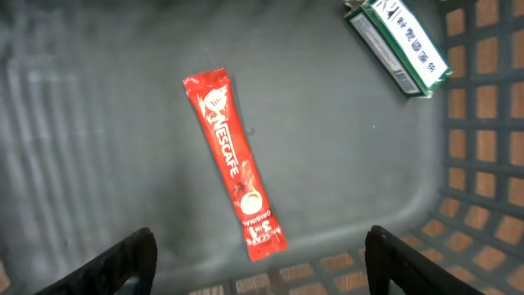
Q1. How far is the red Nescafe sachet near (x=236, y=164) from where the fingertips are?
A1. 12.0 cm

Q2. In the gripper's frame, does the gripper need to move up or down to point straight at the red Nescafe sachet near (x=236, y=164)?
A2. down

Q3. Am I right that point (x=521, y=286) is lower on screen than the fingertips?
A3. yes

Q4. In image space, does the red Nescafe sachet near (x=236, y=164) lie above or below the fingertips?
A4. above

